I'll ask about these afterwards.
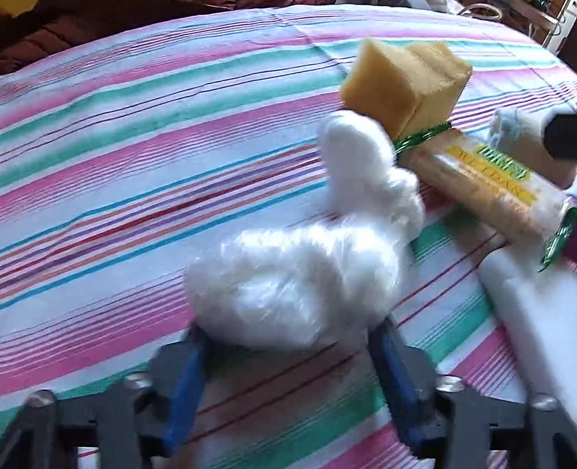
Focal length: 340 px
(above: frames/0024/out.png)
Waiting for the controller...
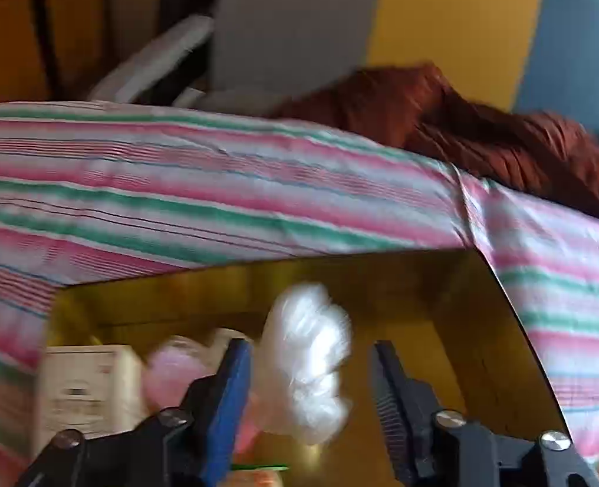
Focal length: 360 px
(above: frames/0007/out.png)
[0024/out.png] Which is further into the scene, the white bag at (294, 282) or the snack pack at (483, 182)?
Looks like the snack pack.
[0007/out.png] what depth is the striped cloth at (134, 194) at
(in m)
About 0.305m from the camera.
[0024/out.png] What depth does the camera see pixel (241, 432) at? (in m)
Around 0.104m.
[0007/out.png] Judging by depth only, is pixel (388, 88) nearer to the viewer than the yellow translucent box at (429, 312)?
No.
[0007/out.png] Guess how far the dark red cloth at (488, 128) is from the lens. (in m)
The dark red cloth at (488, 128) sits about 0.451m away.
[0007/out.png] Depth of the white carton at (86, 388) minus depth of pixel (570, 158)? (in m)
Approximately -0.282m.
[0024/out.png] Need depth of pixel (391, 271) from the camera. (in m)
It's 0.105m away.
